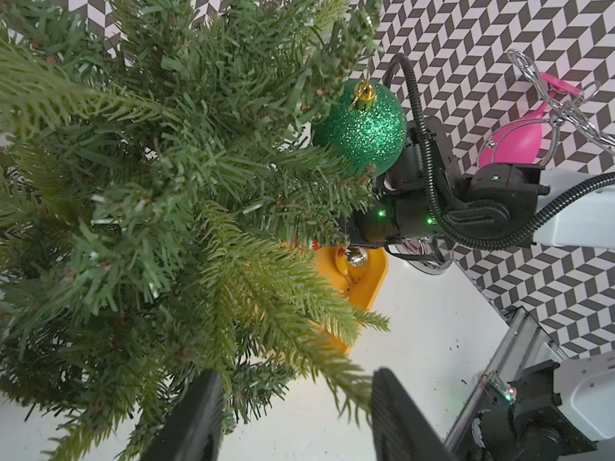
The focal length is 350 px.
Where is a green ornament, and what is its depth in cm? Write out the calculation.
Position in the image: (363, 128)
Opposite edges: (345, 158), (391, 91)
Apparent span = √((391 - 345)² + (158 - 91)²) = 81 px
Physical span ≈ 4.6 cm
Depth = focal length · physical span / apparent span = 350 · 4.6 / 81 = 19.9 cm
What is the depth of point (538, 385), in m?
0.39
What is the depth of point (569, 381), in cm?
35.6
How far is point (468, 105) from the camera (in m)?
0.69
